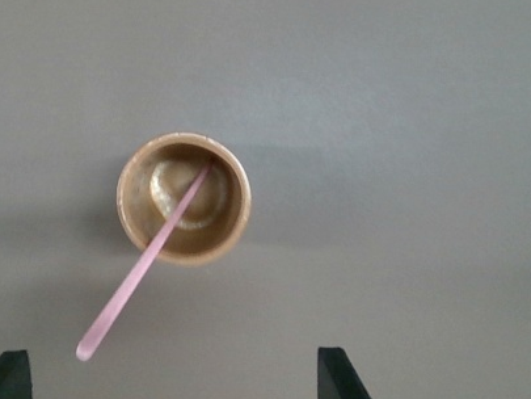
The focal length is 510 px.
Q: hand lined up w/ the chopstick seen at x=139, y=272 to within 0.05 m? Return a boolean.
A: true
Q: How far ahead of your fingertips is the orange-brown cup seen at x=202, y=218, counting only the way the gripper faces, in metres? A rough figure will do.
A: about 0.25 m
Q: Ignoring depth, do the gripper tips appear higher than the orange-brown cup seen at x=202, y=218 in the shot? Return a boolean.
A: false
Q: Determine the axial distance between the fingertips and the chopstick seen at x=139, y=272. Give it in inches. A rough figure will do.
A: about 4 in
